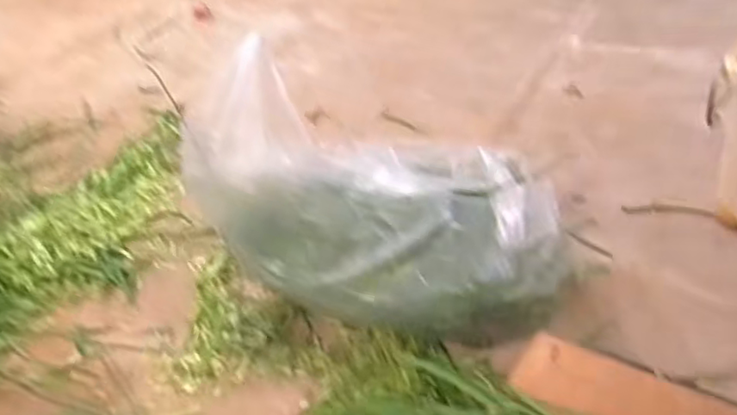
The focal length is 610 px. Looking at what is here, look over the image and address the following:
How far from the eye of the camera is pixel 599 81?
176.2 cm

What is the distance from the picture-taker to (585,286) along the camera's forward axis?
112.3cm

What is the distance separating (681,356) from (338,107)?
3.752 feet

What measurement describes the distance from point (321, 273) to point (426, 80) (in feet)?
3.61

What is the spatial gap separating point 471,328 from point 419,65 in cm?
124.6

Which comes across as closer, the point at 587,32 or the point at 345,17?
the point at 587,32

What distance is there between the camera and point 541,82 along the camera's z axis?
183.3 centimetres

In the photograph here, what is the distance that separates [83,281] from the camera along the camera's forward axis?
52.88 inches

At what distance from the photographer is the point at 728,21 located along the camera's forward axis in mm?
1634

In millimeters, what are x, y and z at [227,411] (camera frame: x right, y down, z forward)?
(-241, 349, 1047)

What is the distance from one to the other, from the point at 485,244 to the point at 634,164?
68.6 centimetres

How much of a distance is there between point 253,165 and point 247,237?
0.13m

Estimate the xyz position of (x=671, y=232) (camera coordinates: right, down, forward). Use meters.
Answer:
(0.619, 0.052, 1.250)

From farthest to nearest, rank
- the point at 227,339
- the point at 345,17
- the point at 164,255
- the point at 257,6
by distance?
the point at 257,6
the point at 345,17
the point at 164,255
the point at 227,339

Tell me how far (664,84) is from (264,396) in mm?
1313

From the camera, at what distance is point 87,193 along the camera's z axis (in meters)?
1.57

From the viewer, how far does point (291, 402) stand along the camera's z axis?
3.420 ft

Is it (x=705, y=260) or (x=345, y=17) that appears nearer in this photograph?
(x=705, y=260)

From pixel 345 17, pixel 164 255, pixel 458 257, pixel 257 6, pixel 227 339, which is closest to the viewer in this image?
pixel 458 257

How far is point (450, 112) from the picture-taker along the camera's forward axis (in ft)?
5.92

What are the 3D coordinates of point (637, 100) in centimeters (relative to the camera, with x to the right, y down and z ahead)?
(72.3, -28.8, 164.2)

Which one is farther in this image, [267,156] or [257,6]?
[257,6]

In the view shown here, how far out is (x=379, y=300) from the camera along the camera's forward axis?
3.250ft
